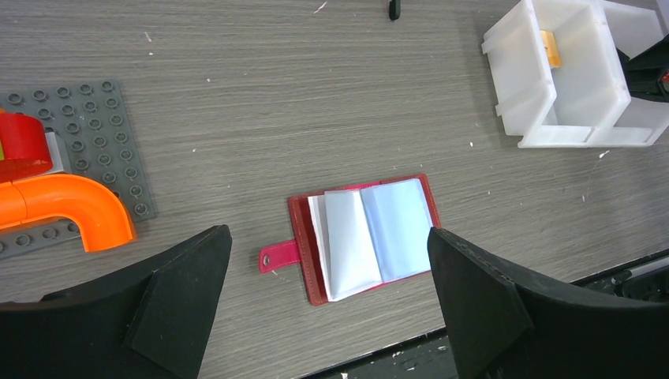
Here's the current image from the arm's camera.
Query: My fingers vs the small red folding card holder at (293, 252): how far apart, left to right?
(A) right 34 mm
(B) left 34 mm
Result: B
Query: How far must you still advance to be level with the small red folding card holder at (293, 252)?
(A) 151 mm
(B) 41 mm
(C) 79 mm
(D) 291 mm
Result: C
